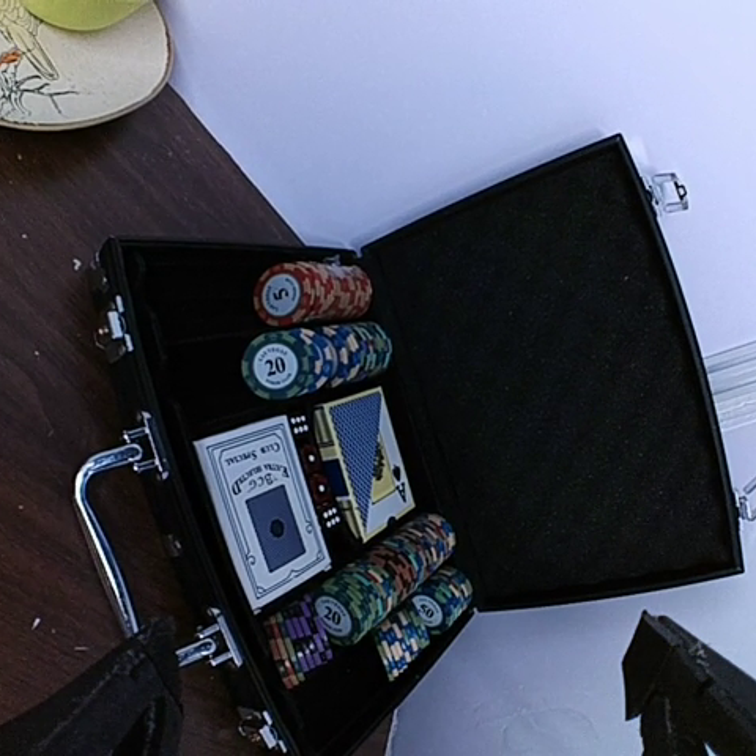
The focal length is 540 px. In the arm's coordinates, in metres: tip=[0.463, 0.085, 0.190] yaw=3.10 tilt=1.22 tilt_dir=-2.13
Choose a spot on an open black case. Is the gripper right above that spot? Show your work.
Open black case: pixel (550, 363)
Going straight down, the gripper lands at: (77, 631)
Offset right in the picture ~ 0.208 m
Offset up in the picture ~ 0.185 m
Picture right, in the arm's axes = (cos(yaw), sin(yaw)) = (cos(3.10), sin(3.10)) = (-0.999, 0.042)
Picture up, in the arm's axes = (-sin(yaw), cos(yaw)) = (-0.042, -0.999)
Move = offset right * picture right + offset up * picture up = 0.208 * (-0.999, 0.042) + 0.185 * (-0.042, -0.999) = (-0.216, -0.176) m
New position = tip + move = (0.463, 0.085) + (-0.216, -0.176) = (0.247, -0.091) m
Length of the move = sqrt((-0.216)**2 + (-0.176)**2) = 0.279 m
Lined up (within 0.02 m)? 0.279 >= 0.02, so no
